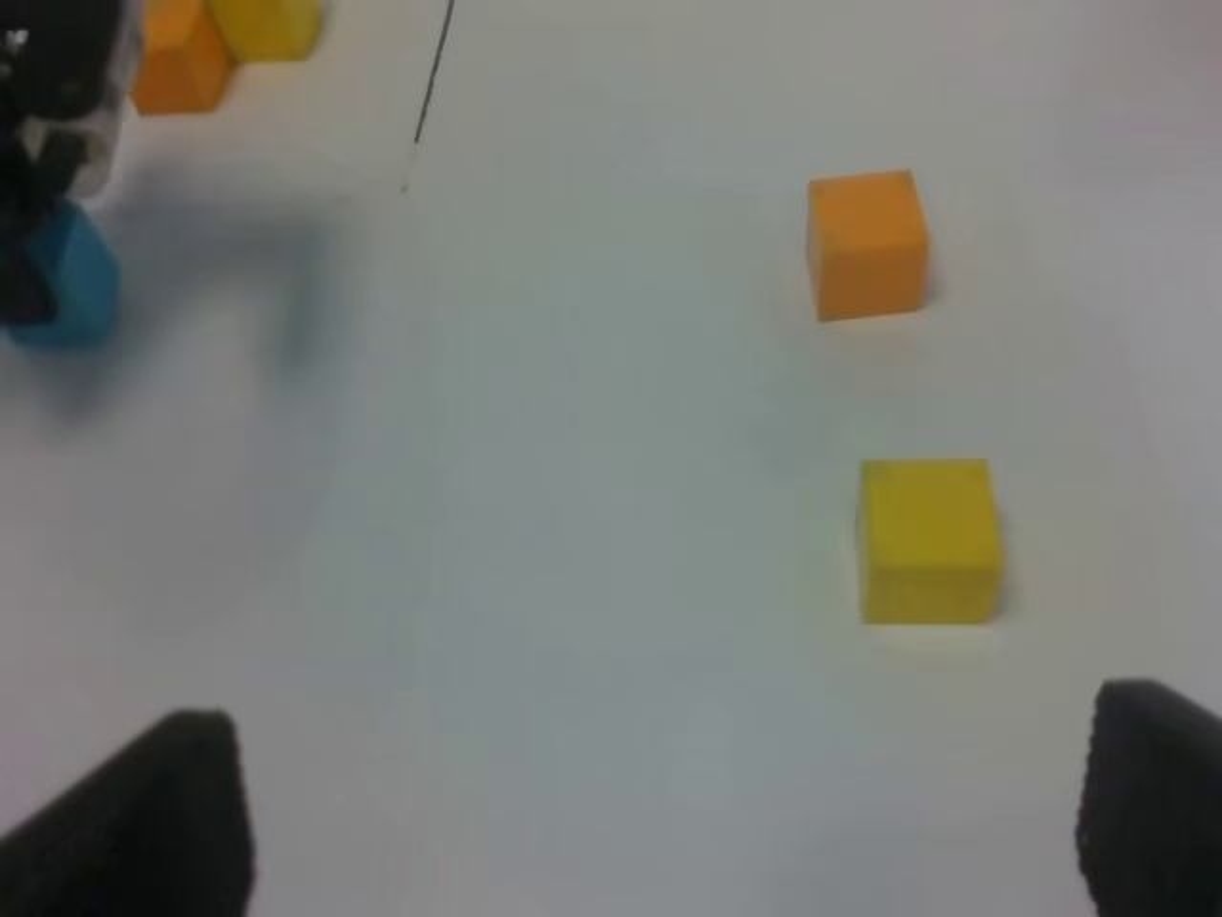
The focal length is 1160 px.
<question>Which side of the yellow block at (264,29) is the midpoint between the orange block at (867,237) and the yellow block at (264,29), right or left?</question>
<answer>right</answer>
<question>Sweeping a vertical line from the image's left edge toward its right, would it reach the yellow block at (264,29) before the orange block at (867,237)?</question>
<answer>yes</answer>
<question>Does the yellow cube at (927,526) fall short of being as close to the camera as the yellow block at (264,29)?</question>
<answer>no</answer>
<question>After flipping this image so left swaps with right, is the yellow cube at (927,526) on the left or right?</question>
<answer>left</answer>
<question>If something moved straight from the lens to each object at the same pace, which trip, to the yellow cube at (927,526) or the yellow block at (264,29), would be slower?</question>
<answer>the yellow block</answer>
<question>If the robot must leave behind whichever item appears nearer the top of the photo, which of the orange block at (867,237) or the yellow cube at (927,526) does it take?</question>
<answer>the yellow cube</answer>
